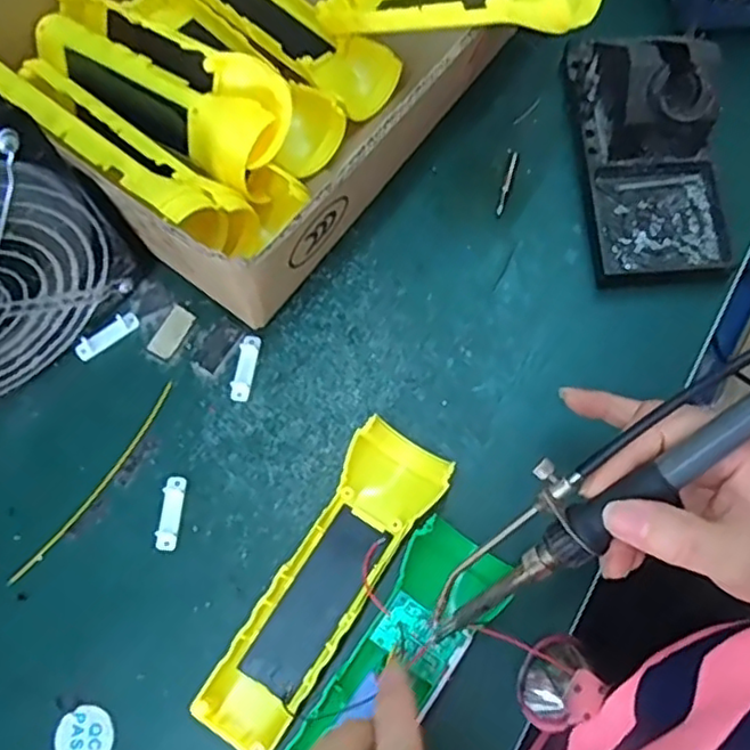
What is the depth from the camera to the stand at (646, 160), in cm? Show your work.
Opposite edges: (640, 37), (652, 283)
Real span parallel to the image plane ≈ 13.6 cm
Span in pixels = √((652 − 640)² + (283 − 37)²) = 246 px
Focal length ≈ 710 px
Distance = focal length × real span ÷ span in pixels = 710 × 13.6 ÷ 246 = 39.3 cm
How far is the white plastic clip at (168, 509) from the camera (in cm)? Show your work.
Opposite edges: (177, 476), (163, 552)
Real span parallel to the image plane ≈ 4.0 cm
Span in pixels = √((177 − 163)² + (552 − 476)²) = 77 px
Distance = focal length × real span ÷ span in pixels = 710 × 4.0 ÷ 77 = 36.9 cm
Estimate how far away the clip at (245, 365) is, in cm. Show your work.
Opposite edges: (252, 335), (237, 403)
Real span parallel to the image plane ≈ 3.8 cm
Span in pixels = √((252 − 237)² + (403 − 335)²) = 70 px
Distance = focal length × real span ÷ span in pixels = 710 × 3.8 ÷ 70 = 38.5 cm
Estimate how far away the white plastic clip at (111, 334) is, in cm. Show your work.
Opposite edges: (76, 356), (136, 315)
Real span parallel to the image plane ≈ 4.0 cm
Span in pixels = √((136 − 76)² + (356 − 315)²) = 73 px
Distance = focal length × real span ÷ span in pixels = 710 × 4.0 ÷ 73 = 38.9 cm
